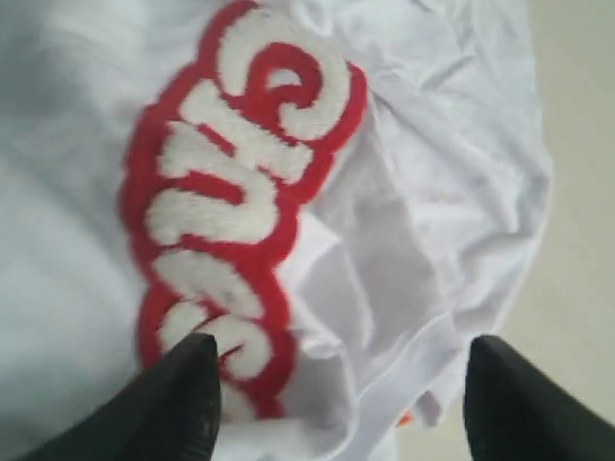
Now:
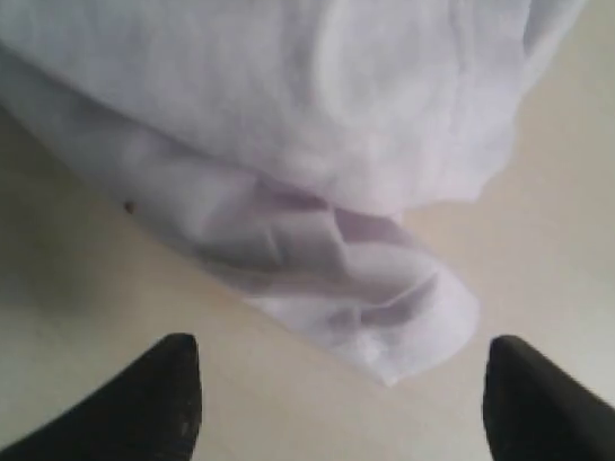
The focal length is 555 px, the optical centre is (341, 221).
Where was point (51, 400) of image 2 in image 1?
out of view
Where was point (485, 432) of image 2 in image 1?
on the gripper
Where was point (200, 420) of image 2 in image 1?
on the gripper
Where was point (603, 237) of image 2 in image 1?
out of view
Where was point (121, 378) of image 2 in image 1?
on the gripper
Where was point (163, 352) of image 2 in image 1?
on the gripper
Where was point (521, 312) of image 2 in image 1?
out of view
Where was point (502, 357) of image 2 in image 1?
on the gripper
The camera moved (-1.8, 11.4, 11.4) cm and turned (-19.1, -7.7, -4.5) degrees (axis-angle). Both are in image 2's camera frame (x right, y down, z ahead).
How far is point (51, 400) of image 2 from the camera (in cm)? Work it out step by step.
Same point in image 1: out of view, so can't triangulate
Depth by eye ~ 14.2 cm
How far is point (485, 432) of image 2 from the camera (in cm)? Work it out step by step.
Same point in image 1: it moves with the camera, so can't triangulate
Depth by eye ~ 11.1 cm
